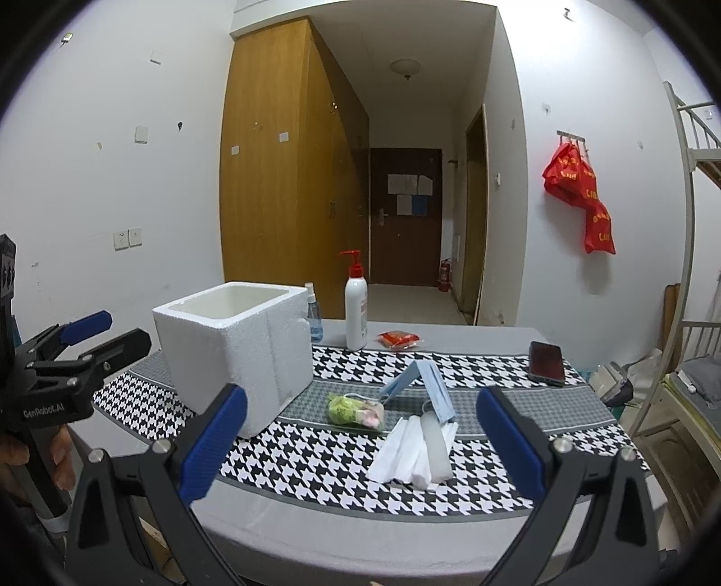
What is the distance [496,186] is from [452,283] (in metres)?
2.076

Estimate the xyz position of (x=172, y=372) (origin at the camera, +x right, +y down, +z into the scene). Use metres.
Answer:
(-0.282, 0.097, 0.335)

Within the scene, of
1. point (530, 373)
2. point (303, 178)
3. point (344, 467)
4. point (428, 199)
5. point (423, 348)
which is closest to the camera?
point (344, 467)

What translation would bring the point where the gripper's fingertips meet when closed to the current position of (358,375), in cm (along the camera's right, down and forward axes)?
(-0.6, 8.4, 34.5)

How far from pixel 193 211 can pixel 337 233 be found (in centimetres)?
129.6

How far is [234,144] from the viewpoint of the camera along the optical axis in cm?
144.0

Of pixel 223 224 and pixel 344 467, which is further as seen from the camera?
pixel 223 224

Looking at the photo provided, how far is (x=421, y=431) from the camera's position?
325mm

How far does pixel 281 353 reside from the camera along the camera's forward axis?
36.1 centimetres

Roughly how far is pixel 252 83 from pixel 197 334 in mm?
1894

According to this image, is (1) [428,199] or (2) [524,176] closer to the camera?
(2) [524,176]

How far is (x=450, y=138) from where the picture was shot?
3300mm

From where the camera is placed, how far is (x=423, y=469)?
25.5 centimetres

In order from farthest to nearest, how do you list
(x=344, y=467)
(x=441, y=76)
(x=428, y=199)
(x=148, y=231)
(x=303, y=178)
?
(x=428, y=199)
(x=441, y=76)
(x=303, y=178)
(x=148, y=231)
(x=344, y=467)

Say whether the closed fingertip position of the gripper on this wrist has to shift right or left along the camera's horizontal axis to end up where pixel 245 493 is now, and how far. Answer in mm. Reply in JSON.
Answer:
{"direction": "left", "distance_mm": 126}

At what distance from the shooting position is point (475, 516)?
199 mm

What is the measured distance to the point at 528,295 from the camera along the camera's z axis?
1303 mm

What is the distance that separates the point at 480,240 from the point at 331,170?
5.390 ft

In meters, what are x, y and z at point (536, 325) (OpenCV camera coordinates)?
(0.996, 0.105, 1.336)

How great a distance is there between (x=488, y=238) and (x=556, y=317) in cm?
87.8

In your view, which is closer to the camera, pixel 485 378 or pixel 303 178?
pixel 485 378

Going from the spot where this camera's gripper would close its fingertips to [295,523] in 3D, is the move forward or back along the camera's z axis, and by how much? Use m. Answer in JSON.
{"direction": "forward", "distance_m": 0.073}

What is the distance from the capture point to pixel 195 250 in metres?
1.425

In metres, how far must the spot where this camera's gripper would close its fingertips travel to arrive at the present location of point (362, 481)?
0.203

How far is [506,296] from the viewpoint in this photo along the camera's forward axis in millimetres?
1549

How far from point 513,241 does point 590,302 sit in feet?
2.019

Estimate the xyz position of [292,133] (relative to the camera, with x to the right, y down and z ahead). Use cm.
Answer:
(-40.8, -103.1, 136.9)
